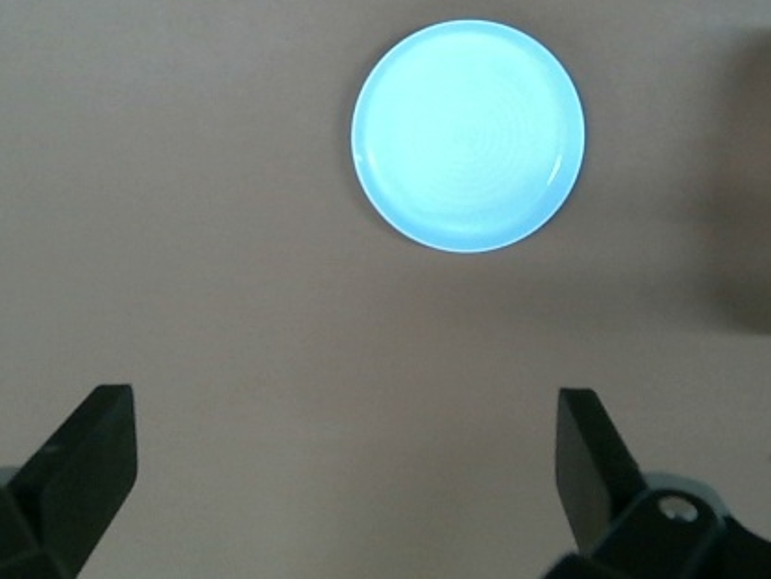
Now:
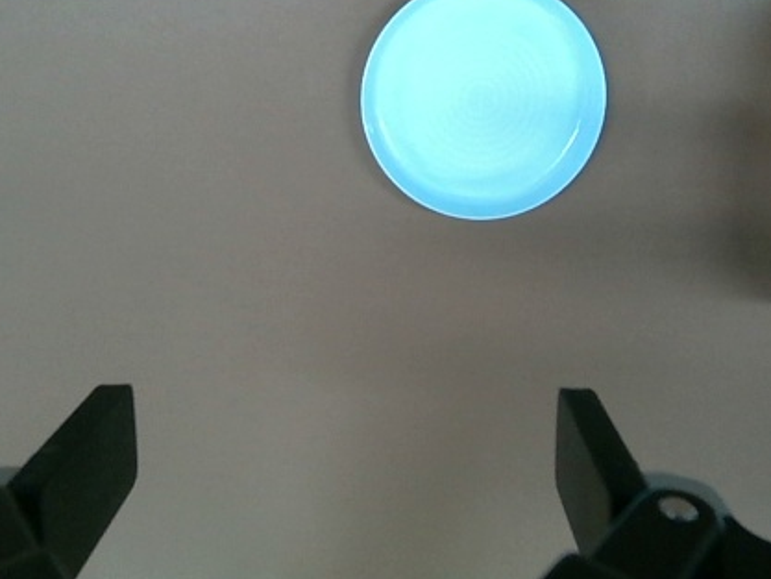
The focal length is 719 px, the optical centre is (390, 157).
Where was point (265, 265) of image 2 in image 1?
[257, 299]
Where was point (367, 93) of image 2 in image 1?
[357, 131]
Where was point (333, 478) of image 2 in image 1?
[323, 517]
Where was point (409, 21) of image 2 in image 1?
[397, 62]
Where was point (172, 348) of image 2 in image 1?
[164, 384]
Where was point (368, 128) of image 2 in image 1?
[359, 165]
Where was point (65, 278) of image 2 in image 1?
[60, 313]
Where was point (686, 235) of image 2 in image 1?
[666, 268]
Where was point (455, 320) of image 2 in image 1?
[444, 354]
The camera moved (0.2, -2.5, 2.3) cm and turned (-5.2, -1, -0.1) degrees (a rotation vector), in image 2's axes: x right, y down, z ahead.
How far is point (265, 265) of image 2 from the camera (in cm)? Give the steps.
Match in image 1: (257, 299)
Lens distortion: small
With the camera's turn undone = (257, 299) rotated by (5.2, 1, 0.1) degrees = (271, 232)
Disparity in y = 232 - 265 = -33 px
Pixels from centre = 232 - 157 = 75 px
Depth = (focal length * move down - pixels from centre * move ahead) / disparity = (719 * (-2.5) - 75 * 2.3) / (-33) = (-1797.5 - 172.5) / (-33) = -1970 / (-33) = 59.7 cm
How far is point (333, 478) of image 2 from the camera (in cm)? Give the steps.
Match in image 1: (323, 517)
Lens distortion: small
With the camera's turn undone = (323, 517) rotated by (5.2, 1, 0.1) degrees = (337, 438)
Disparity in y = 438 - 478 = -40 px
Pixels from centre = 438 - 157 = 281 px
Depth = (focal length * move down - pixels from centre * move ahead) / disparity = (719 * (-2.5) - 281 * 2.3) / (-40) = (-1797.5 - 646.3) / (-40) = -2443.8 / (-40) = 61.1 cm
